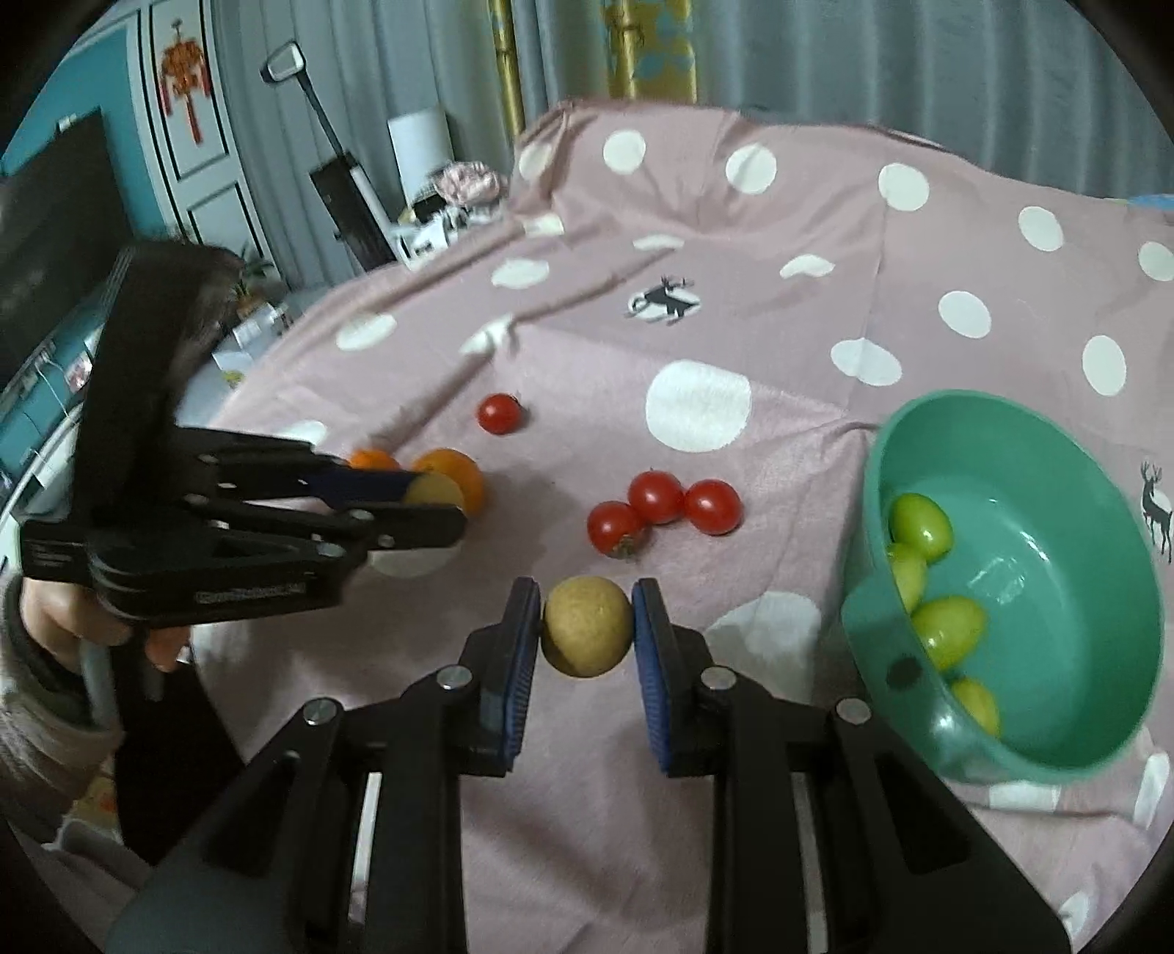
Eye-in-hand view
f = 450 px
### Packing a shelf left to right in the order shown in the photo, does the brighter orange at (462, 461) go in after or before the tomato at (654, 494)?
before

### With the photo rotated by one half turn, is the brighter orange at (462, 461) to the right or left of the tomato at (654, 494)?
right

